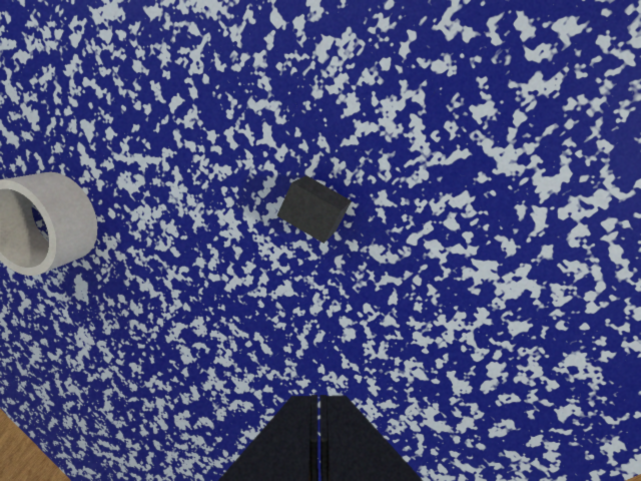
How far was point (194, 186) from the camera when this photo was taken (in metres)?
0.38

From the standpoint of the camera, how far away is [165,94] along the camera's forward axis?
36.1 centimetres

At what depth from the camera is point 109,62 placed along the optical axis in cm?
36.8

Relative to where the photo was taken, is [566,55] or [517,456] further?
[517,456]

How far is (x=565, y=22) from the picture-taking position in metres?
0.27

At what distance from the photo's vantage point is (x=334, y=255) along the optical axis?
358 millimetres

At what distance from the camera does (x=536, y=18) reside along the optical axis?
0.27m

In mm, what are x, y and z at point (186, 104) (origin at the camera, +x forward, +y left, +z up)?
(358, 113, 115)

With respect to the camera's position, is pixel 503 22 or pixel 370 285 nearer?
pixel 503 22

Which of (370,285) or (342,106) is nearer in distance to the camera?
(342,106)

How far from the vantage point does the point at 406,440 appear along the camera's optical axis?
0.39 m

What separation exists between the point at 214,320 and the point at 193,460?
191mm

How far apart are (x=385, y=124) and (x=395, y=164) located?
0.100 feet

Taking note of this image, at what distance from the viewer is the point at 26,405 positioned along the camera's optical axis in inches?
21.65

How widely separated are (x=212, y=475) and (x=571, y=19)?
539 mm

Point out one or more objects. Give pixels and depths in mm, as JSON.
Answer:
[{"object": "block", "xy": [313, 208], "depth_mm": 315}]

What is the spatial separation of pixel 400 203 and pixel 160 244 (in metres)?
0.23

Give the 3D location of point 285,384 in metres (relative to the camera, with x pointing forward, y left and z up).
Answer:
(0.414, 0.034, -0.140)
